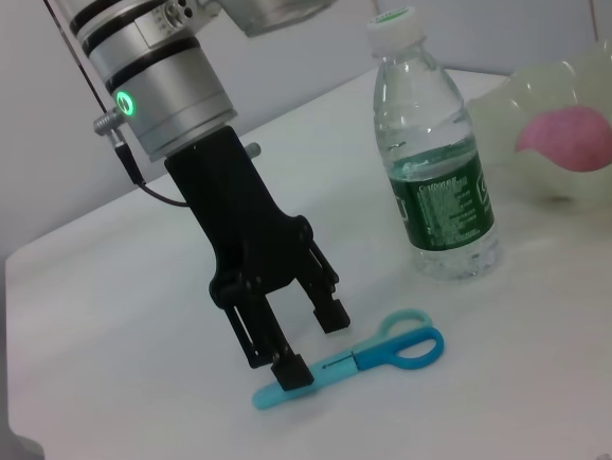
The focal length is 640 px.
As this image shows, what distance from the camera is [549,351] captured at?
356mm

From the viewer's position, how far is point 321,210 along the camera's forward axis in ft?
2.006

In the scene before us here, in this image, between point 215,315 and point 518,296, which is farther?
point 215,315

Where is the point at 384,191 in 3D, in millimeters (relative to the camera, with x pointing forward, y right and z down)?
(600, 74, -36)

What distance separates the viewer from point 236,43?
2.904 feet

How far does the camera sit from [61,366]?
1.751 feet

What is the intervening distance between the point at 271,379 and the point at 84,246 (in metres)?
0.420

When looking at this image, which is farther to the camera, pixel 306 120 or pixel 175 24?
pixel 306 120

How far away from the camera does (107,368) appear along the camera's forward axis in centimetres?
50.5

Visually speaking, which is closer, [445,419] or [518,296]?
[445,419]

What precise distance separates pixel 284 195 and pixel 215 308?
0.188 metres

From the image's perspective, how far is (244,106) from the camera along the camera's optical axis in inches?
36.32

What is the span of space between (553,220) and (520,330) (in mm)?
118

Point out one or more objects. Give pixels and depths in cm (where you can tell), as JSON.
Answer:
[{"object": "teal-and-blue scissors", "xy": [381, 354], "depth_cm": 39.0}, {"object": "pale green fruit plate", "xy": [508, 103], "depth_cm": 56.8}, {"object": "clear bottle", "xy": [436, 178]}, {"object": "pink peach", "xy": [567, 140], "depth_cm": 45.3}]

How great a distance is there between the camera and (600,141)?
451 millimetres

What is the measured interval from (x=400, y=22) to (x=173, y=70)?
13.2 centimetres

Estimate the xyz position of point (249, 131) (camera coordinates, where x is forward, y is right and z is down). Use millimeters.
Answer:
(940, -83, -144)

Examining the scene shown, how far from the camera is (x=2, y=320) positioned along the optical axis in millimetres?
854
